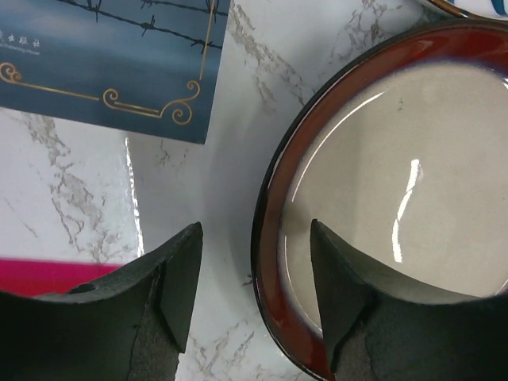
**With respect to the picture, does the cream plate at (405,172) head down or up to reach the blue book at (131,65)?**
up

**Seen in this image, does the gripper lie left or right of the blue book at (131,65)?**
right

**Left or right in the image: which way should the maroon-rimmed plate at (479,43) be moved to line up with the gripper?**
left

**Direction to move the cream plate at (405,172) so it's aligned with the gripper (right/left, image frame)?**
left

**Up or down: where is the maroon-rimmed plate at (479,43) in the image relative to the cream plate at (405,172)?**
up

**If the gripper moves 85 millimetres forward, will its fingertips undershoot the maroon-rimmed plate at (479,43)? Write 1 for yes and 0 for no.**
0

